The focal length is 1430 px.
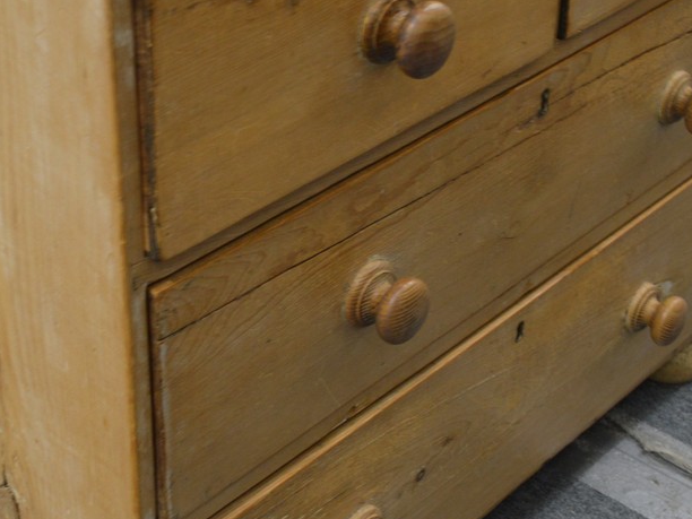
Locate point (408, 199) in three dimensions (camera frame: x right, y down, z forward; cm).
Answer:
(5, -5, 111)

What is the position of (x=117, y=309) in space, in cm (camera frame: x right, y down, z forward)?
(-15, 3, 90)

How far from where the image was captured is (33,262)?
955 millimetres

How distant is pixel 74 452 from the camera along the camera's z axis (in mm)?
1019

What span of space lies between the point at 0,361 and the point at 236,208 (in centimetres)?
24

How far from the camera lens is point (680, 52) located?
1388 mm

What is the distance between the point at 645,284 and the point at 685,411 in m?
0.26

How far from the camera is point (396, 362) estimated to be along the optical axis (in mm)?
1196

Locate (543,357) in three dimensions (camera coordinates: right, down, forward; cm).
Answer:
(19, 10, 141)

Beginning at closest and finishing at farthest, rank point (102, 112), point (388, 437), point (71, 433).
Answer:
point (102, 112), point (71, 433), point (388, 437)

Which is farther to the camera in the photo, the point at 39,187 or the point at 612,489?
the point at 612,489

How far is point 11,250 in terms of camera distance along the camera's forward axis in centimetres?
97

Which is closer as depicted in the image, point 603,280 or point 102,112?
point 102,112

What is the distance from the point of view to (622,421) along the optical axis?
5.58 feet

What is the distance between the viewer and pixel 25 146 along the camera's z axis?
2.95ft

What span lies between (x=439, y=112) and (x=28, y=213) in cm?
34

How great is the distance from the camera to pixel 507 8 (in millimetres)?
1105

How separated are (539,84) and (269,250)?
0.33 meters

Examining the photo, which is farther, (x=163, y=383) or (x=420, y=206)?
(x=420, y=206)

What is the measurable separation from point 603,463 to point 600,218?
0.36m

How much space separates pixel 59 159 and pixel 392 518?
55 cm

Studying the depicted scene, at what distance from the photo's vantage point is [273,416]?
3.50 ft

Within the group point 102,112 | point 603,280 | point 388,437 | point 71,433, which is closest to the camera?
point 102,112
